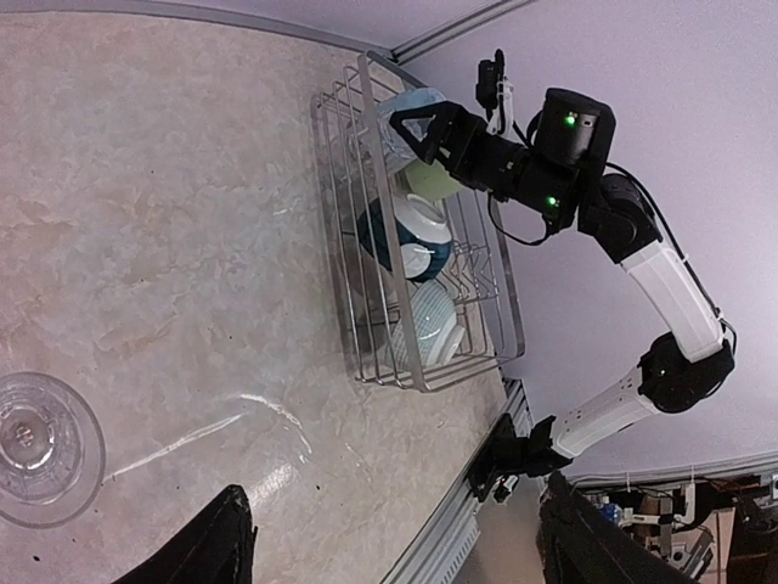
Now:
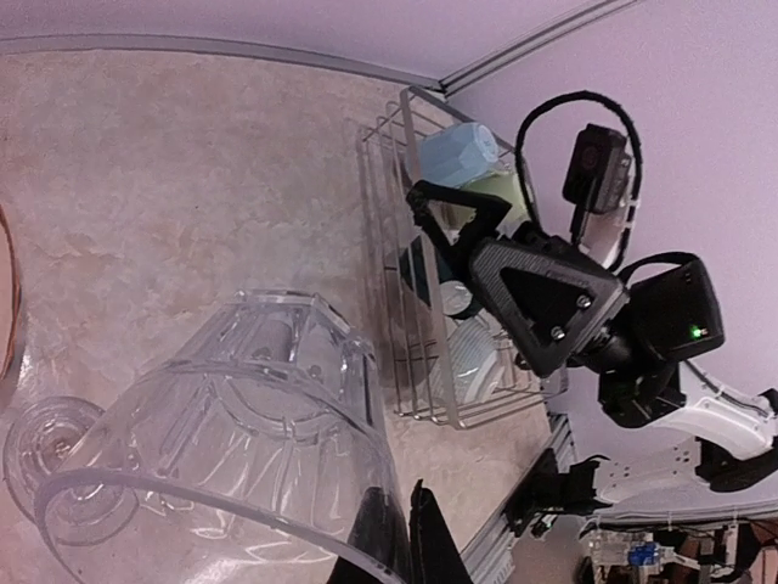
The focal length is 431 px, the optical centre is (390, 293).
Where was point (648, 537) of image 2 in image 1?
[606, 499]
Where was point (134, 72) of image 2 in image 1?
[89, 34]
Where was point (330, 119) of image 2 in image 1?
[284, 85]
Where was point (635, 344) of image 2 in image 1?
moved
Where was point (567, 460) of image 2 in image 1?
[523, 425]
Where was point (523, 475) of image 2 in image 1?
[482, 440]
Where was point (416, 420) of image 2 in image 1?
[379, 385]
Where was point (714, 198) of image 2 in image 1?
[665, 168]
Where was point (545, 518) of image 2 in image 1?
[506, 483]
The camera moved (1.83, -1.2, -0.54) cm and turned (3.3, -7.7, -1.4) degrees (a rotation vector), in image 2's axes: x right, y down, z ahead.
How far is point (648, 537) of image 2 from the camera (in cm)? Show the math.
In image 1: (606, 499)
Lens distortion: too large to triangulate
Depth ≈ 79.5 cm
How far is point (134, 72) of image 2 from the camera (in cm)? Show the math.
In image 1: (89, 34)
Lens distortion: too large to triangulate
Depth ≈ 33.6 cm
